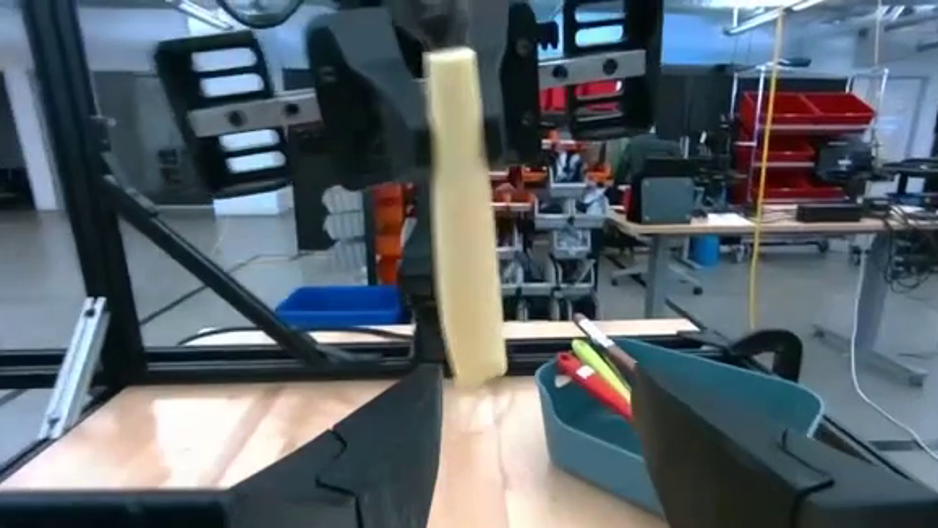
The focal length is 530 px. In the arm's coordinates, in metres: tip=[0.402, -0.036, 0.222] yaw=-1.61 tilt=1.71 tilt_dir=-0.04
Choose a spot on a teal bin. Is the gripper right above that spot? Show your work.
Teal bin: pixel (592, 454)
Where the gripper would land: below the image
Error right in the image ≈ 0.070 m
Error up in the image ≈ 0.267 m
Image right, in the arm's axes = (cos(yaw), sin(yaw)) = (cos(-1.61), sin(-1.61)) = (-0.039, -0.999)
Image up, in the arm's axes = (-sin(yaw), cos(yaw)) = (0.999, -0.039)
Move = error right × image right + error up × image up = 0.070 × (-0.039, -0.999) + 0.267 × (0.999, -0.039) = (0.264, -0.080) m
New position = tip + move = (0.402, -0.036) + (0.264, -0.080) = (0.666, -0.116) m
Distance to move = √(0.264² + (-0.080)²) = 0.276 m
Lined up (within 0.02 m)? 0.276 ≥ 0.02, so no
